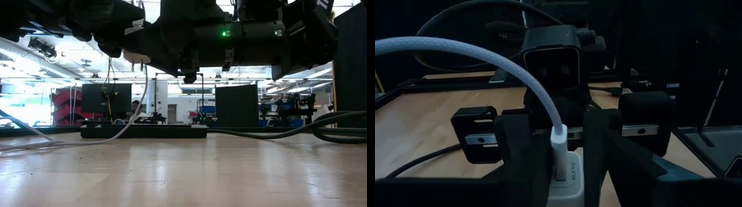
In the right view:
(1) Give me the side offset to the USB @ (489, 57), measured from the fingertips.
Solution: Left: 3.5 centimetres.
